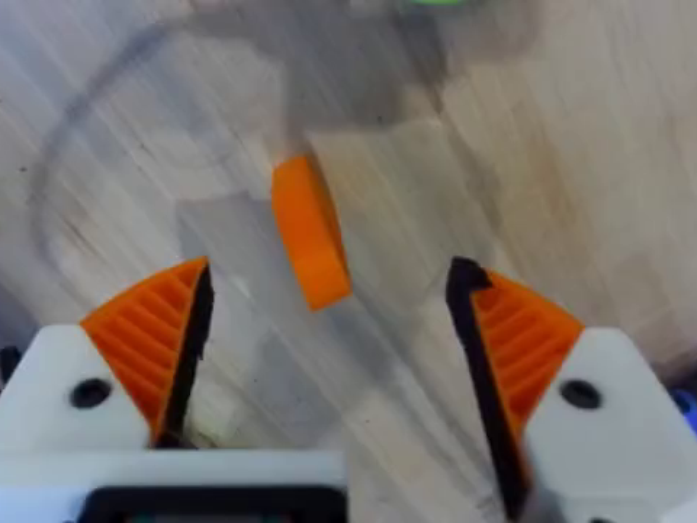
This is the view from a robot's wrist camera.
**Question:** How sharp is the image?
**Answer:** Somewhat blurry and soft.

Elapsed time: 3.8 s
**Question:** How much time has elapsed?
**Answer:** 3.8 seconds

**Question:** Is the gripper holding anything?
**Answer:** No, its fingers are open and not holding anything.

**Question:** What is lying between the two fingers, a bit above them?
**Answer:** It is a small orange rectangular block.

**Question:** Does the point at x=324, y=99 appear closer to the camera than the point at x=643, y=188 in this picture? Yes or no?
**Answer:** yes

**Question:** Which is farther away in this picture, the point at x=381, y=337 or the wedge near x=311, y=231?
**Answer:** the point at x=381, y=337

